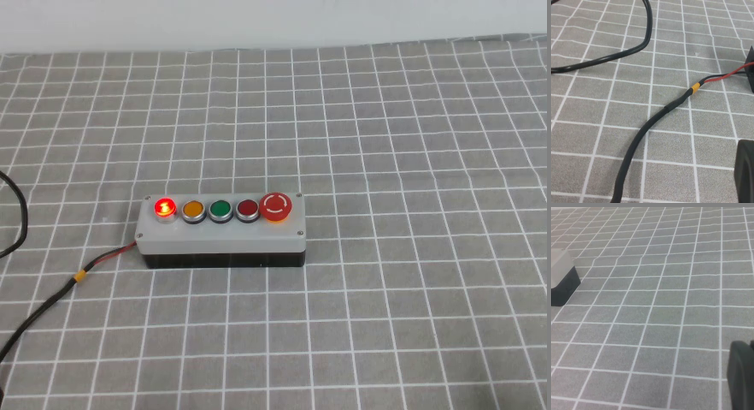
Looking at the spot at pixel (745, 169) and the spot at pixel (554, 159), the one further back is the spot at pixel (554, 159).
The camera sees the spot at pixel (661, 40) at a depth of 0.420 m.
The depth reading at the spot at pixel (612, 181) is 0.227 m.
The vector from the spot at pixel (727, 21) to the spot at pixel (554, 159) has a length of 0.403 m.
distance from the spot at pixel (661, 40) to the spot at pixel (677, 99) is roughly 0.148 m
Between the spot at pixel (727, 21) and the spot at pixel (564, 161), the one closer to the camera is the spot at pixel (564, 161).
